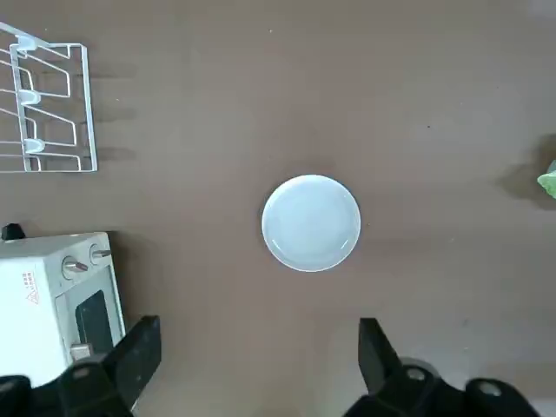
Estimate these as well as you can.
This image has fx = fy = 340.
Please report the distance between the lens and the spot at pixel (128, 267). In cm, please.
67.8 cm.

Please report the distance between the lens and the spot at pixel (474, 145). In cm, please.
62.7 cm.

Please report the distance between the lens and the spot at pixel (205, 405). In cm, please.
72.4 cm.

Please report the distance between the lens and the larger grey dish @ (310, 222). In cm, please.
64.9 cm.

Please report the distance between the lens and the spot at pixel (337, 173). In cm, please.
64.1 cm.

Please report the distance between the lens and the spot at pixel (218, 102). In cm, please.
62.5 cm.

